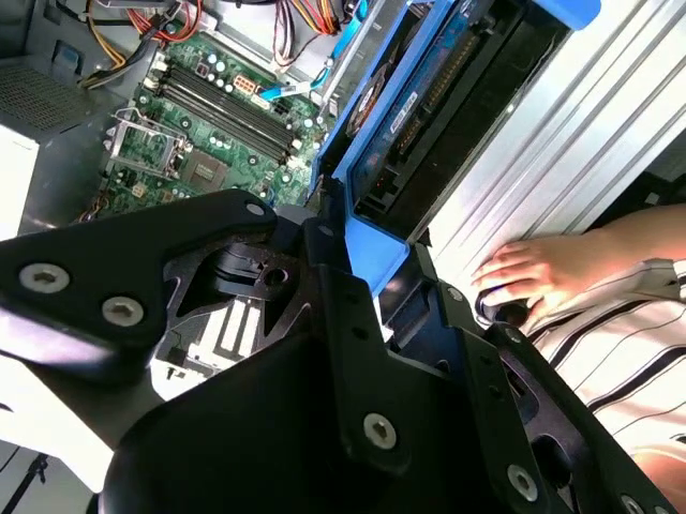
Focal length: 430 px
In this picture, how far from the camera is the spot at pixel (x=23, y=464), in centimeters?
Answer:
123.3 cm
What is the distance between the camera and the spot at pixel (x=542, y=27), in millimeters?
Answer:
118 mm
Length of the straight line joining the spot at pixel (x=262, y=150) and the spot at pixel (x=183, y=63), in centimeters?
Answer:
10.7 cm
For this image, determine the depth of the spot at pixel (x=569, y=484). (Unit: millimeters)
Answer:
91 mm
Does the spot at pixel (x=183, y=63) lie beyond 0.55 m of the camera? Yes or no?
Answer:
no
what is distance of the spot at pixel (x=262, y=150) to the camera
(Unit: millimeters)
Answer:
438 mm
